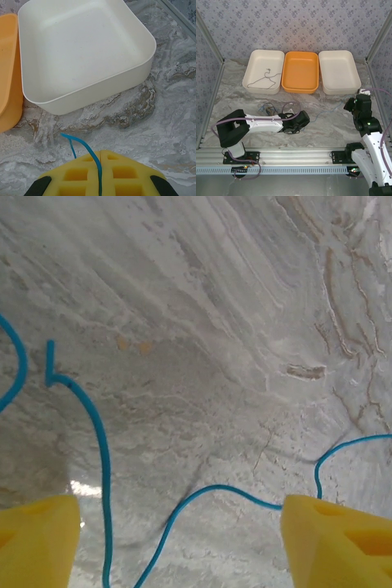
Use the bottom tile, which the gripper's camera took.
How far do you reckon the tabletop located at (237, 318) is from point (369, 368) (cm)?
Approximately 8.9 centimeters.
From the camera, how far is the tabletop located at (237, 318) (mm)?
Approximately 116 millimeters.
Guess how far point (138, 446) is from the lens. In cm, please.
Approximately 10.8 centimeters.
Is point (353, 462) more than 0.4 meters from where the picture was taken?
No.
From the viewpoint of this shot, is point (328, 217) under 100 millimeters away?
No.
